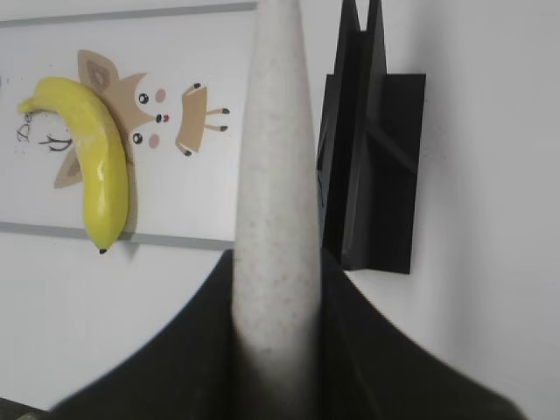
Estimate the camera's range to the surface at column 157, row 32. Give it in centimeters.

About 39.8 cm

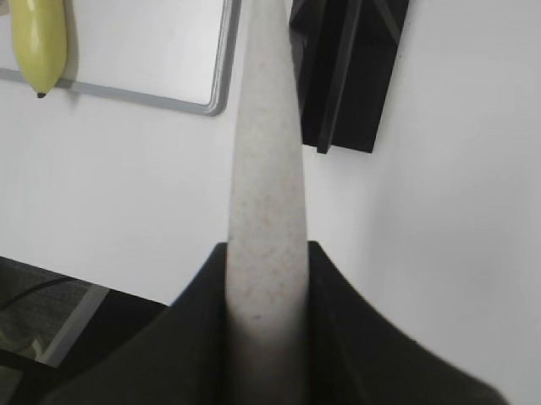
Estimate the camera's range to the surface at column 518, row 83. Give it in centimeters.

About 27.1 cm

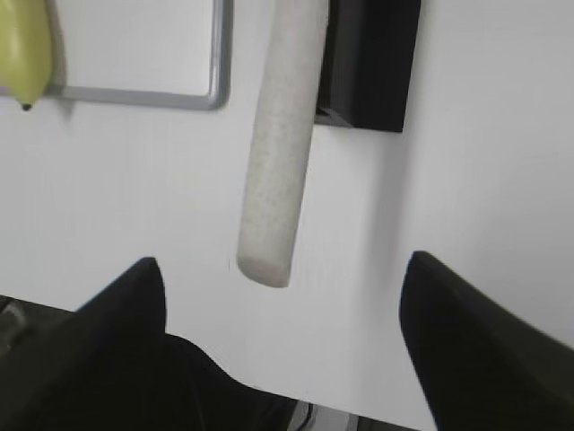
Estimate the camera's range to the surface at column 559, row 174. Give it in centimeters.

About 24.9 cm

